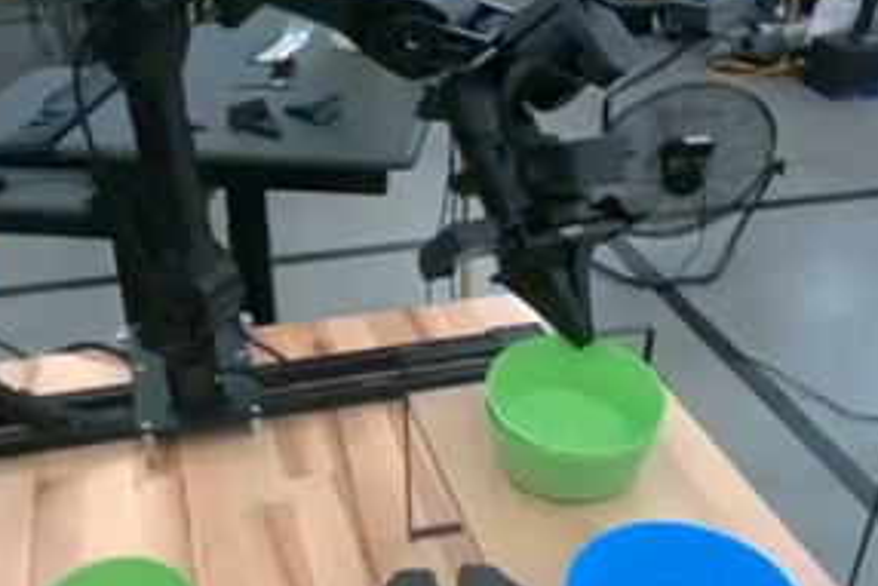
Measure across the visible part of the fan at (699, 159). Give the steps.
Real span ≈ 40.8 cm
Endpoints: (683, 83), (712, 221)
Span in pixels = √((712 - 683)² + (221 - 83)²) = 141 px
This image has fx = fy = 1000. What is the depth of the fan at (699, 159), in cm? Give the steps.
Distance = focal length × real span / span in pixels = 1000 × 40.8 / 141 = 289.4 cm
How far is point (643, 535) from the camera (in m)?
0.559
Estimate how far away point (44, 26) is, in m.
4.466
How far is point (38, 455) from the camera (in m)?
0.955
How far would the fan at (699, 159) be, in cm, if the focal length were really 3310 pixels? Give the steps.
Distance = focal length × real span / span in pixels = 3310 × 40.8 / 141 = 957.8 cm
